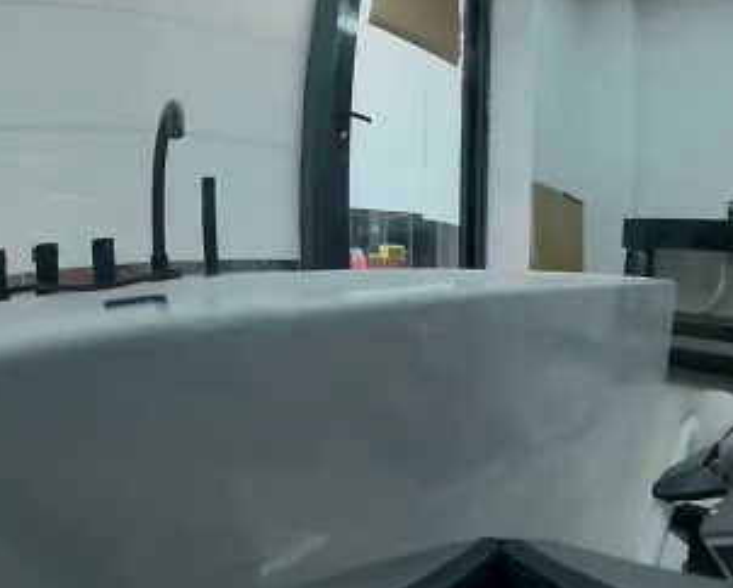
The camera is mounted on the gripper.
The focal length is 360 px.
the spot at (501, 64) z-depth ... 1.8 m
point-to-point distance the spot at (540, 178)–the spot at (258, 120) ... 1.3 m
greater camera distance (the spot at (469, 25), the spot at (316, 253)) ... The spot at (469, 25)
the spot at (707, 273) distance to camera ... 1.5 m
the spot at (304, 244) depth value ... 1.5 m
the spot at (540, 178) range from camera ... 1.7 m
real distance the spot at (304, 244) to the spot at (707, 273) ... 2.1 m
the spot at (258, 120) distance from lens ... 1.3 m
